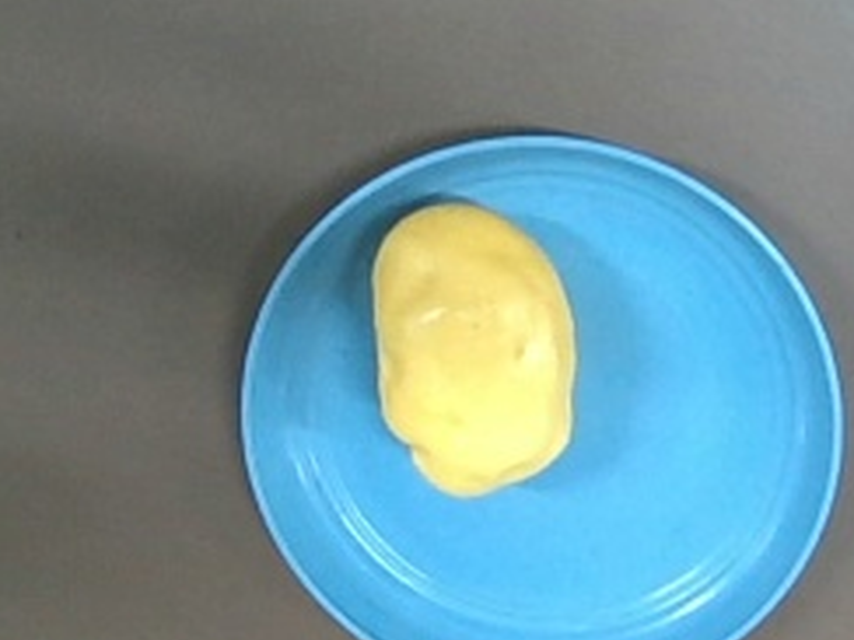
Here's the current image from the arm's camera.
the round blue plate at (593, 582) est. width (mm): 195
